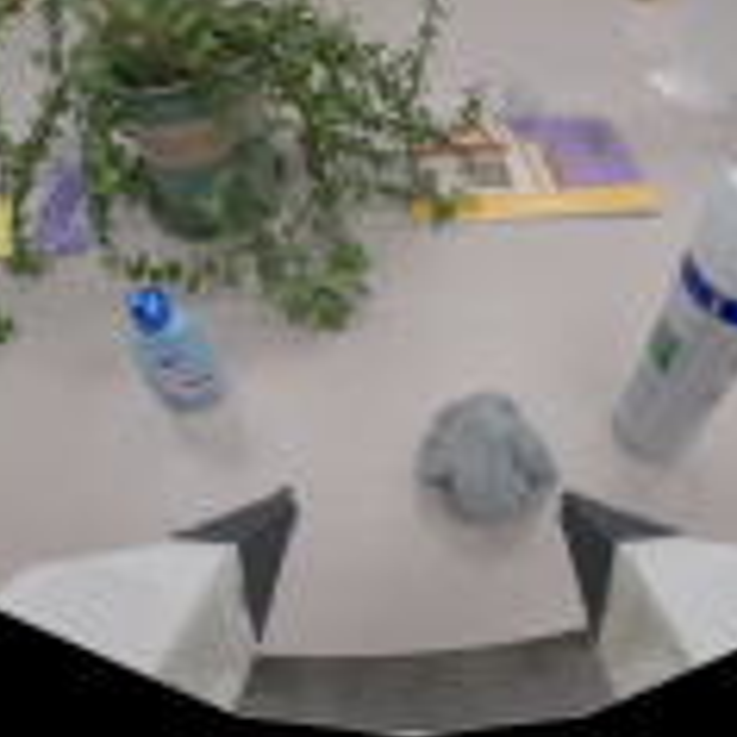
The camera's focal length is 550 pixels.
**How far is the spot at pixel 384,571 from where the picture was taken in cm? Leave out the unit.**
32.5

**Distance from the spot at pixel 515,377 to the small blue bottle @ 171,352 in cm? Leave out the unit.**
24.4

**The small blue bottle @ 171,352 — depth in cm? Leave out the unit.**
34.5

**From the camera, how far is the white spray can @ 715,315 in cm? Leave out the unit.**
23.4

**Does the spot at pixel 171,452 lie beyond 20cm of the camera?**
Yep.

